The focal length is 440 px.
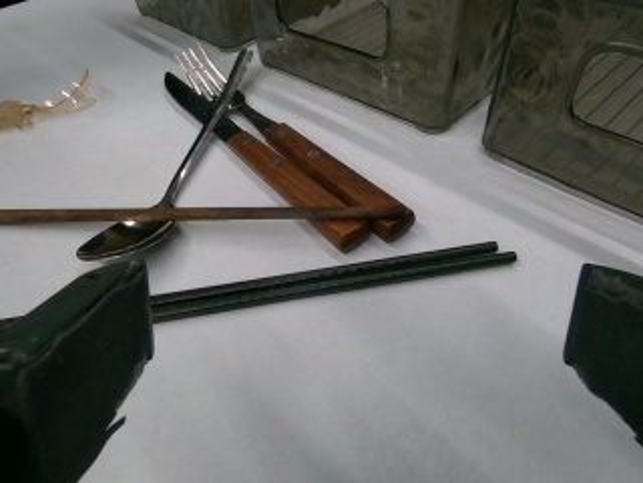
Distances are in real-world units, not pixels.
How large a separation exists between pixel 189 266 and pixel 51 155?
0.140 m

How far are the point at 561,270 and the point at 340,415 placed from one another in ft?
0.324

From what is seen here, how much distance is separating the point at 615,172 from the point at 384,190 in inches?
3.63

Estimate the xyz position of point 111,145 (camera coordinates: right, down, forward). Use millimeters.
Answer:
(-124, -56, 254)

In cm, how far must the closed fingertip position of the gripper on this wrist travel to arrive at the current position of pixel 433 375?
5.6

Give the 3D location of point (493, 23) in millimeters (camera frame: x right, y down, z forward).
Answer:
(83, -105, 211)

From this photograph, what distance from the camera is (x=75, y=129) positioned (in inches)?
10.69

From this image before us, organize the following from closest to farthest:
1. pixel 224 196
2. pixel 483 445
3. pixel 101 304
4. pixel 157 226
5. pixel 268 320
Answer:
pixel 101 304, pixel 483 445, pixel 268 320, pixel 157 226, pixel 224 196

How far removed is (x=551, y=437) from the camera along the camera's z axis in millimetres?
126

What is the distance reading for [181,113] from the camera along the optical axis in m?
0.269

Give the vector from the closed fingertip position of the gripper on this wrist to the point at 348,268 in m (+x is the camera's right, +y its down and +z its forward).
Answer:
(0.004, 0.004, 0.059)

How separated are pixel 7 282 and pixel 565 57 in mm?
246

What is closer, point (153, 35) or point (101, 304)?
point (101, 304)

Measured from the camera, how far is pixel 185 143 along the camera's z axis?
247 millimetres

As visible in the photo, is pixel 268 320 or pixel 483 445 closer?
pixel 483 445

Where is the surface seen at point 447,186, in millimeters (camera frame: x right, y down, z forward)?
(58, -26, 203)

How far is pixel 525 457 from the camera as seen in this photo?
4.86 inches

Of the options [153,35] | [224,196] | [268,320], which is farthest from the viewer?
[153,35]

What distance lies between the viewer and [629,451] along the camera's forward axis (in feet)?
0.400

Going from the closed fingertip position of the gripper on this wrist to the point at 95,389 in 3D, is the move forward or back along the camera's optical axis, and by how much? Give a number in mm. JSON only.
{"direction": "back", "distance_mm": 46}

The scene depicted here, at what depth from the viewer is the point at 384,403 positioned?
138 mm

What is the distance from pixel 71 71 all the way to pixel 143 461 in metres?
0.314

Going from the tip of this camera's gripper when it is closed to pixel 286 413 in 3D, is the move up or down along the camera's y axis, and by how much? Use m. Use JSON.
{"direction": "down", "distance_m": 0.048}

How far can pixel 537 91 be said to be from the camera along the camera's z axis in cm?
17.8

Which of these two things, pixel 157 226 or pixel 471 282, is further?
pixel 157 226

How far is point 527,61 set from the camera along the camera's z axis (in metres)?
0.173

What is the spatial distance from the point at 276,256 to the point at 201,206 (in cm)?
5.2
